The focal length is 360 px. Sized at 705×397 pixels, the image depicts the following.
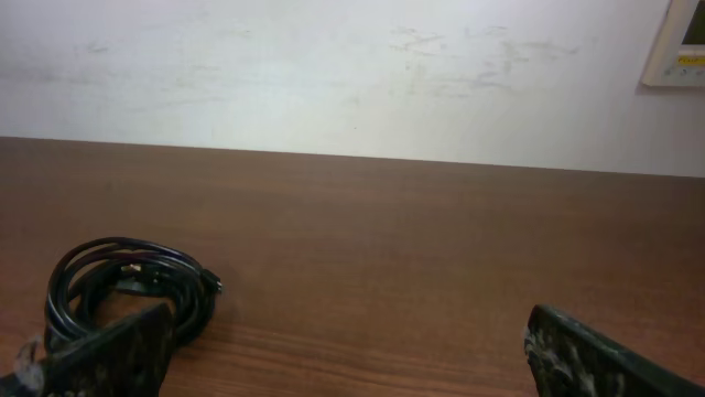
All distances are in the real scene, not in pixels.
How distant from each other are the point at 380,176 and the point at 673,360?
1.269 ft

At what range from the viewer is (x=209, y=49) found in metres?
0.583

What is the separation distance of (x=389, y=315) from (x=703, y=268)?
346 millimetres

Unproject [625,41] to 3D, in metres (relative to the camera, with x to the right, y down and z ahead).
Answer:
(0.386, -0.218, 0.495)

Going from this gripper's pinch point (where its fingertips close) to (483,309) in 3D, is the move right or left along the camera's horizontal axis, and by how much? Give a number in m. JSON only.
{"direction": "right", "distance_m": 0.123}

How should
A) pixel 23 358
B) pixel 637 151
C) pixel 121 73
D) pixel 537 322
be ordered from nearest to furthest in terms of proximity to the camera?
pixel 537 322
pixel 23 358
pixel 637 151
pixel 121 73

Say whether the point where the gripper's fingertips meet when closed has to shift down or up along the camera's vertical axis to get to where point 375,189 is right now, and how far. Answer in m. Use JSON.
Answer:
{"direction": "up", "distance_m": 0.047}

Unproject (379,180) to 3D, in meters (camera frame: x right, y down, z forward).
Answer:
(0.047, -0.026, 0.557)

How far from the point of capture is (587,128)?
557mm

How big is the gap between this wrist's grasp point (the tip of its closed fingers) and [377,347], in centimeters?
21.6

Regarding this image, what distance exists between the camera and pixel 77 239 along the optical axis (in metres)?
0.420

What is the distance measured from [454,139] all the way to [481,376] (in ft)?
1.346

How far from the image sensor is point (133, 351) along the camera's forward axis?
7.8 cm

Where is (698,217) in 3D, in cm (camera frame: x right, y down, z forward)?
(45.8, 2.7, 46.4)

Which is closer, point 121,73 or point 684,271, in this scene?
point 684,271

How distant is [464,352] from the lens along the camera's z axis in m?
0.288

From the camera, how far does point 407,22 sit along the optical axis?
525 mm

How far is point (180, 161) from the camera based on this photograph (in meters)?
0.616

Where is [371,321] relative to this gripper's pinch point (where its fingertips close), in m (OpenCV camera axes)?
(0.020, 0.075, 0.220)

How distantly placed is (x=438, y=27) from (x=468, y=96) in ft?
0.375

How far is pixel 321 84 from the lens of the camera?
1.920 ft

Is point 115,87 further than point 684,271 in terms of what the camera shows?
Yes

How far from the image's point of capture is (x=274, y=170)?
585 millimetres

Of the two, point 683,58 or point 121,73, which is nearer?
point 683,58

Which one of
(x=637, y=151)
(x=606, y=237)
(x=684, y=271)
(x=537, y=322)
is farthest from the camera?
(x=637, y=151)

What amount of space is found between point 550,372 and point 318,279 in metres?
0.291

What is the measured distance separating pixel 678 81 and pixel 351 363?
0.592 metres
